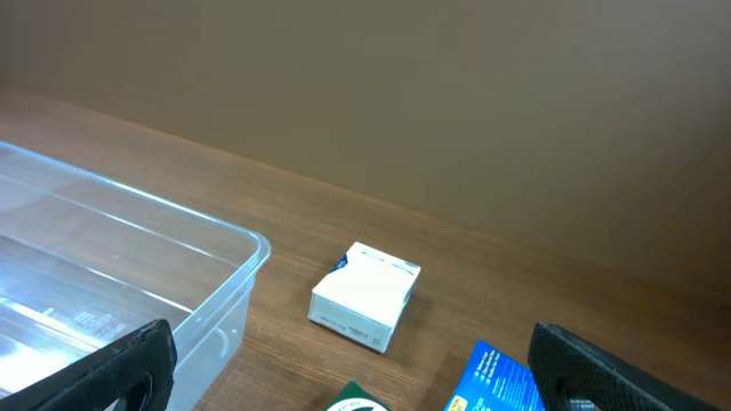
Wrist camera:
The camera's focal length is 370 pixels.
<question>Measure the width of the white box at <361, 295> from the image. Use m.</question>
<answer>0.079m</answer>
<question>In this picture, how far from the camera is the white box at <361, 295>, in m?</question>
<answer>0.345m</answer>
